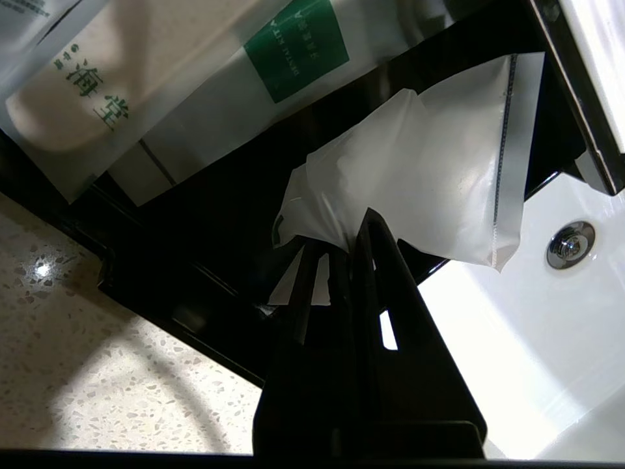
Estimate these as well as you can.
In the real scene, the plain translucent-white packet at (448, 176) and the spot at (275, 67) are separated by 6.3 centimetres, point to point.
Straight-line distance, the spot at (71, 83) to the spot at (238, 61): 4.9 centimetres.
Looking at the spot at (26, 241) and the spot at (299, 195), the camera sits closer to the spot at (299, 195).
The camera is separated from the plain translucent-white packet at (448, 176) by 13.2 centimetres.
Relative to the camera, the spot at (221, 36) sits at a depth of 12.1 centimetres.
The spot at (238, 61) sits 12.6 centimetres from the camera.
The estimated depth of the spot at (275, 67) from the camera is 13.1 centimetres.
